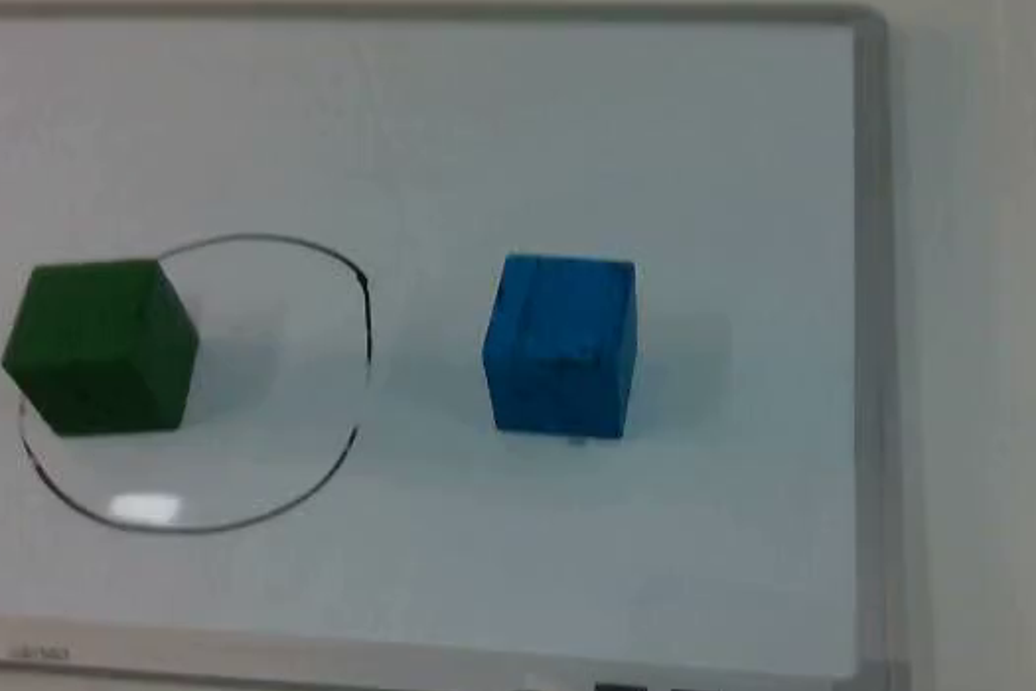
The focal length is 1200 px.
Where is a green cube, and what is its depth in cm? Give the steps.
Location: (101, 342)
Edge pixels: (94, 264), (105, 433)
Size in the image = √((105 − 94)² + (433 − 264)²) = 169 px
Real size ≈ 6.4 cm
Distance from the camera = focal length × real size / size in the image = 1200 × 6.4 / 169 = 45.4 cm
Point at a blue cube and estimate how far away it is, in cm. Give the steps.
Location: (563, 336)
Edge pixels: (554, 433), (566, 259)
Size in the image = √((566 − 554)² + (433 − 259)²) = 174 px
Real size ≈ 6.4 cm
Distance from the camera = focal length × real size / size in the image = 1200 × 6.4 / 174 = 44.1 cm
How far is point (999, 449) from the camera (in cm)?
44.1
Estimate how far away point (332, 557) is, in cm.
43.0
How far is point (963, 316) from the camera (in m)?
0.479
